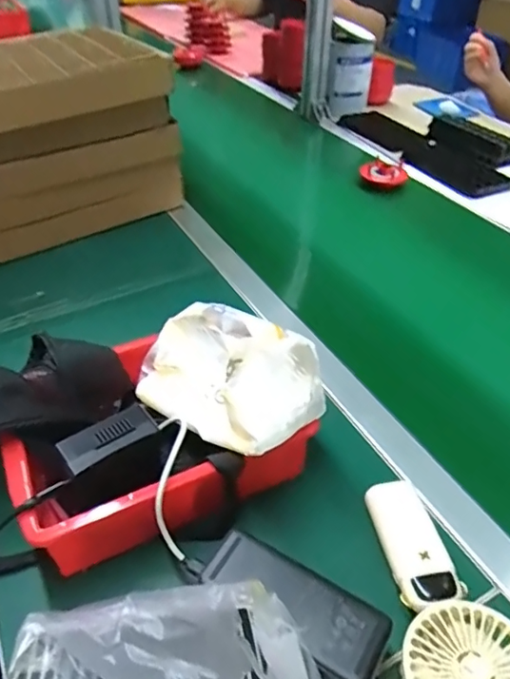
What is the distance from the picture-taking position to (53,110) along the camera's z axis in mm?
718

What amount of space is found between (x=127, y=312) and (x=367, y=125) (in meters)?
0.813

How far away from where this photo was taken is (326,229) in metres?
1.569

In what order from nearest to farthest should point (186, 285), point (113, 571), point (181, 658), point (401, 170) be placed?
point (181, 658)
point (113, 571)
point (186, 285)
point (401, 170)

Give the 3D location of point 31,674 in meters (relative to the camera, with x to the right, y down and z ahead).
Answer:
(-0.148, 0.223, 0.359)

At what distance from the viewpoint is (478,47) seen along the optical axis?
1.423 m

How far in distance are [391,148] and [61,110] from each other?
70.7 centimetres

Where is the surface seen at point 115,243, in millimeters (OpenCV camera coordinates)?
(-221, -151, 856)

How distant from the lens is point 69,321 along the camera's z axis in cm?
68.4

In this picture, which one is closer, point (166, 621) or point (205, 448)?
point (166, 621)

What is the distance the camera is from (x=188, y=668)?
1.065ft

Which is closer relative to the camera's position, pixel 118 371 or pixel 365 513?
pixel 365 513

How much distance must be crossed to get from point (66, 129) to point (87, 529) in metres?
0.570

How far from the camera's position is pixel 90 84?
2.383 feet

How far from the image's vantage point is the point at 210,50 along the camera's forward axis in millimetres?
1922

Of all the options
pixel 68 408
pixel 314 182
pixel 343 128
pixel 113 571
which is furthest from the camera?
pixel 314 182

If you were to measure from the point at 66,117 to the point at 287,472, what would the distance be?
1.888 feet

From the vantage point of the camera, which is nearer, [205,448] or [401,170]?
[205,448]

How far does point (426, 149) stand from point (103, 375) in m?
0.902

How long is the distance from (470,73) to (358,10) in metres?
0.538

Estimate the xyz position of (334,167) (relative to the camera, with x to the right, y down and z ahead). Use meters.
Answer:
(0.204, -0.442, 1.391)

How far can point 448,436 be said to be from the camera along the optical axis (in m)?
1.453

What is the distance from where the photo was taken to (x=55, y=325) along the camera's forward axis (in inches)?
26.58
